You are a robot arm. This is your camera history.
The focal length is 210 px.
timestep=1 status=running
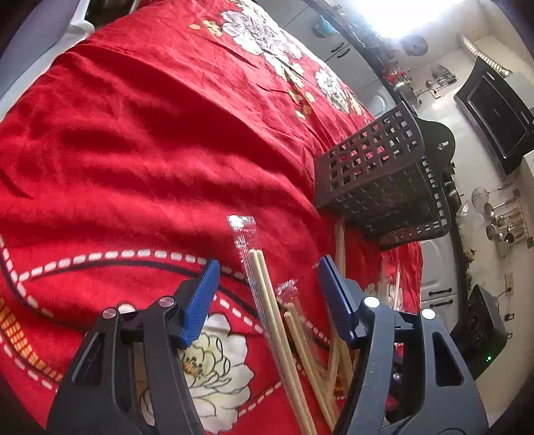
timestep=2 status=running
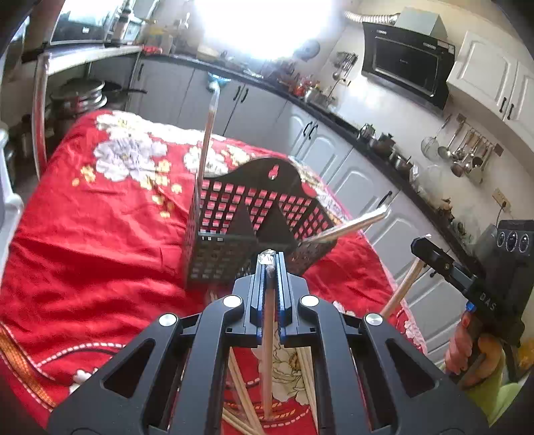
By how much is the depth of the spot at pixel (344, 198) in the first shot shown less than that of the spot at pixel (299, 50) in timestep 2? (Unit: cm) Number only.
148.8
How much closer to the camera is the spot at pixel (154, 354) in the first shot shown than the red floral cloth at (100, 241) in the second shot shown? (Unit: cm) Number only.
15.6
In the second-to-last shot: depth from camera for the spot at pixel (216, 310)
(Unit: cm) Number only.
10.4
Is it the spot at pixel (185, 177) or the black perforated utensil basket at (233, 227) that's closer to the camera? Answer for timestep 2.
black perforated utensil basket at (233, 227)
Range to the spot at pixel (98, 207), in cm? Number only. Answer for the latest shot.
23.7
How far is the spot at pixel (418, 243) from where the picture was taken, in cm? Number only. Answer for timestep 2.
15.1
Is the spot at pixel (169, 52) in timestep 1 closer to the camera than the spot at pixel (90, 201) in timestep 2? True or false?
True.
